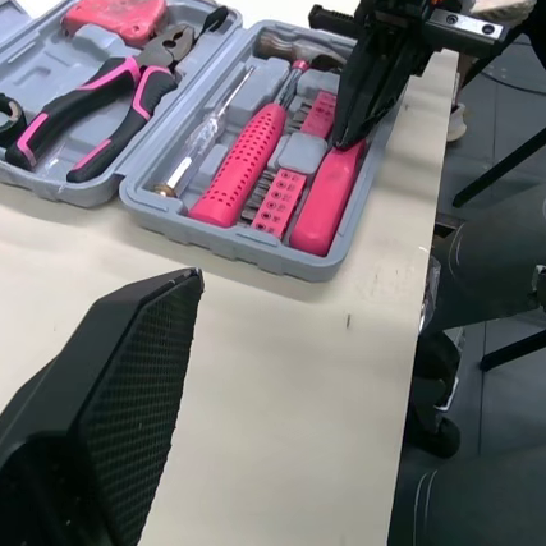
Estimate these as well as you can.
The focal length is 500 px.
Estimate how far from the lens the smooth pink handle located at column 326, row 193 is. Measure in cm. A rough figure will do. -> 26
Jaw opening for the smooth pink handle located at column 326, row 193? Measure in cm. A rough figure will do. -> 2
